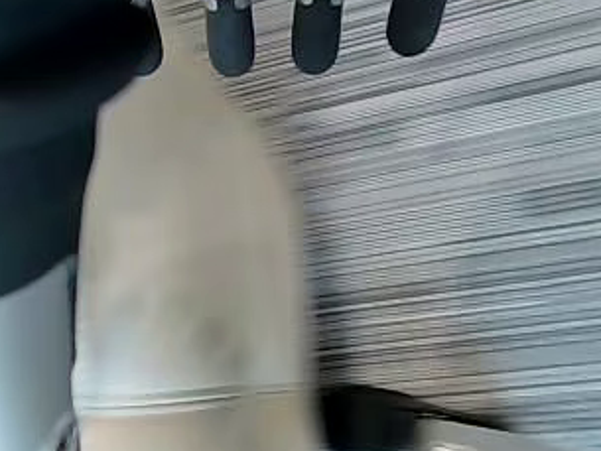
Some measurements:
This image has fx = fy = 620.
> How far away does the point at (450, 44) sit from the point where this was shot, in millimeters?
Its depth is about 673 mm.
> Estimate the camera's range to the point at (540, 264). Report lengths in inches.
Maybe 24.5 in.
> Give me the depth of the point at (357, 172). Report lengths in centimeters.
It's 66.3 cm away.
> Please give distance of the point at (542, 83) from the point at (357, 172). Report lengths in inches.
Straight line: 7.6 in.
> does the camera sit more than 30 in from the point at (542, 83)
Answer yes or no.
no
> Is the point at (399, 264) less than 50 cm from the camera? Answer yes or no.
no
